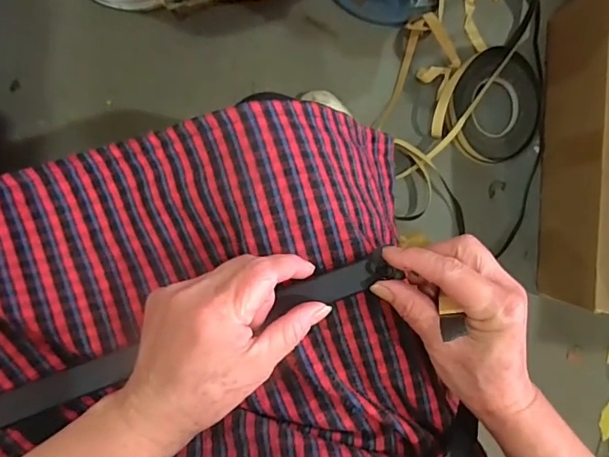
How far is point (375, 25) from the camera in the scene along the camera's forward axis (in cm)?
73.7

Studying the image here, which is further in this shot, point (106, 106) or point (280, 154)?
point (106, 106)

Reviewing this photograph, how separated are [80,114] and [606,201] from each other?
2.405 ft

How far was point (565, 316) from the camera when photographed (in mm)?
753

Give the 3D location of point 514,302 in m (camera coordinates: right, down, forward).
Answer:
(0.117, 0.041, 0.256)

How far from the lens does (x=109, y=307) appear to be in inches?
13.42

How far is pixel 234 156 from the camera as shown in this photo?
1.045 ft

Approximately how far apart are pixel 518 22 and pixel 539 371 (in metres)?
0.57

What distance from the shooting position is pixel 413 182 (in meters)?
0.75

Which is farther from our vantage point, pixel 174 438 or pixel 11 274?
pixel 11 274

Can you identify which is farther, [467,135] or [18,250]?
[467,135]

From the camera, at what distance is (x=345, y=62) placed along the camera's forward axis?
750 millimetres

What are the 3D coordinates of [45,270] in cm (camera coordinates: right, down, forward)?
(-16.5, 2.9, 34.5)

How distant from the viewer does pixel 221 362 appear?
0.25 meters

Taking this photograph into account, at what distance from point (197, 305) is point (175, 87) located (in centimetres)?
57.8

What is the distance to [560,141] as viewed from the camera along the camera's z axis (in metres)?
0.70

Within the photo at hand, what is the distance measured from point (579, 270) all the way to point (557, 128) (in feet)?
0.73

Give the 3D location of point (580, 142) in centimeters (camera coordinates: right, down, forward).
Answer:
(38.3, -12.0, 64.0)

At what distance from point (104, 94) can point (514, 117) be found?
0.61 meters

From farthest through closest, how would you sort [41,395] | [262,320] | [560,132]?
1. [560,132]
2. [41,395]
3. [262,320]

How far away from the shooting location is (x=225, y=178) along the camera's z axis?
0.32 metres

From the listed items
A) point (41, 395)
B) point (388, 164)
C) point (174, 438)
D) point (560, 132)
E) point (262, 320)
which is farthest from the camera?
point (560, 132)

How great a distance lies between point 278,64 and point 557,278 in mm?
531
